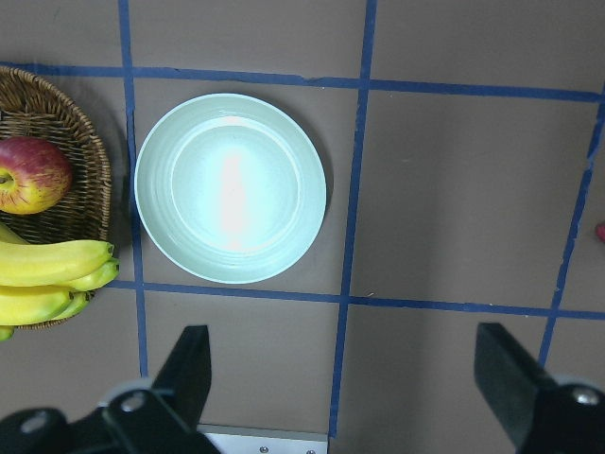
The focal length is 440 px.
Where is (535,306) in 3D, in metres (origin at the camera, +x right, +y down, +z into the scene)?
(0.258, 0.093, 0.506)

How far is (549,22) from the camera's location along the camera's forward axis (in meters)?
0.42

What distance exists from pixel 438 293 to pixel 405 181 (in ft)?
0.45

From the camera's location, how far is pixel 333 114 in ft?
1.48

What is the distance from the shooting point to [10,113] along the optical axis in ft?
1.48

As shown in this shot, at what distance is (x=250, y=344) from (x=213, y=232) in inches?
5.85

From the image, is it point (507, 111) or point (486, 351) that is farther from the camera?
point (507, 111)

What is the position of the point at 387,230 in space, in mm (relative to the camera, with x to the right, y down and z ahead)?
(84, 5, 486)

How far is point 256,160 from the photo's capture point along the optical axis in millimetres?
462

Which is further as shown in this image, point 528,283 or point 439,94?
point 528,283

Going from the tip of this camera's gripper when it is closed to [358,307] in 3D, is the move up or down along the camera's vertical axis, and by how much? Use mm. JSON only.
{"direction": "down", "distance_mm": 57}

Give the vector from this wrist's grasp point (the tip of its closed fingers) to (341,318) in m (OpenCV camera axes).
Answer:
(0.025, 0.070, 0.360)

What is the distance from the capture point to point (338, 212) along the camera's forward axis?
1.579 feet

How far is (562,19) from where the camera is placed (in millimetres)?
419

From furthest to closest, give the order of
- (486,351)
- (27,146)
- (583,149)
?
(583,149)
(27,146)
(486,351)

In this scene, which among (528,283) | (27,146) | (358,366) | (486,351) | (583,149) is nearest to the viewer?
(486,351)

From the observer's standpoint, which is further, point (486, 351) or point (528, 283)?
point (528, 283)

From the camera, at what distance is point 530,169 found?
461 mm

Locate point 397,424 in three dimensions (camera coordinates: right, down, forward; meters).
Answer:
(0.110, 0.251, 0.560)

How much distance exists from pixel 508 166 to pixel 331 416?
1.200 ft

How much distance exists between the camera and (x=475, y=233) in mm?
483

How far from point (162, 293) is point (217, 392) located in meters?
0.15

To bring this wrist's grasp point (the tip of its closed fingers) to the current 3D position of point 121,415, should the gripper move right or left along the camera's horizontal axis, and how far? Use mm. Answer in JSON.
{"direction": "left", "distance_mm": 52}

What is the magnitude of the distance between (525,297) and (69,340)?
0.54m

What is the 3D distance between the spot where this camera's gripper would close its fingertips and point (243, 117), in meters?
0.33

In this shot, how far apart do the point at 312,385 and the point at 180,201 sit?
0.27 metres

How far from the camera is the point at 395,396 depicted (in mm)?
548
